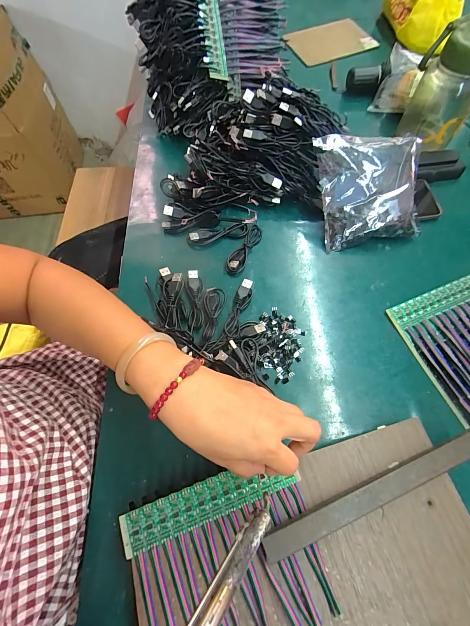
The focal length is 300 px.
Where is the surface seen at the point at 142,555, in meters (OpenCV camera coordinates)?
(-0.079, 0.209, 0.256)

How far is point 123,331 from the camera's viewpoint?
0.27 meters

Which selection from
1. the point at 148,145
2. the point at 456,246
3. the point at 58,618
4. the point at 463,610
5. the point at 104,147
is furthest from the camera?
the point at 104,147

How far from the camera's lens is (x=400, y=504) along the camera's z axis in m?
0.28

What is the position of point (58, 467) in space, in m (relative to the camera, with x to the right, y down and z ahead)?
(-0.171, 0.150, 0.289)

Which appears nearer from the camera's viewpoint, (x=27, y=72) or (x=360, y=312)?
(x=360, y=312)

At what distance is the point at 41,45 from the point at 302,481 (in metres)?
1.66

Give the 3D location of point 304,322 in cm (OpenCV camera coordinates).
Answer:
(8.9, 1.2, 38.3)

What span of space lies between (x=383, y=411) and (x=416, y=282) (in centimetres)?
18.4

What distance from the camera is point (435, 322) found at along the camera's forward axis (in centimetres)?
37.7

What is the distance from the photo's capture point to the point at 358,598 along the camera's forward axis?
9.73 inches

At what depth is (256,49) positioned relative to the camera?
0.50m

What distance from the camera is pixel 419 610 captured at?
9.58 inches

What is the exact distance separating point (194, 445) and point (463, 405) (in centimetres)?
30.9

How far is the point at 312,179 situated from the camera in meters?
0.43

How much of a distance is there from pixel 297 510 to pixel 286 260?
0.30m

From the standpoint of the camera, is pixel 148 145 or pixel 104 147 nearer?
pixel 148 145

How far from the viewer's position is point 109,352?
26.5cm

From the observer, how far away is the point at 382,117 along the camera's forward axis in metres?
0.54

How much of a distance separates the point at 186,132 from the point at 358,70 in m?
0.34

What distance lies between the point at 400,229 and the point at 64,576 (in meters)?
0.56

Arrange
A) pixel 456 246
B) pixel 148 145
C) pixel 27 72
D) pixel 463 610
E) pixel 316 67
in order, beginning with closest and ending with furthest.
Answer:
pixel 463 610 → pixel 456 246 → pixel 148 145 → pixel 316 67 → pixel 27 72

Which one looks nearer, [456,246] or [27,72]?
[456,246]
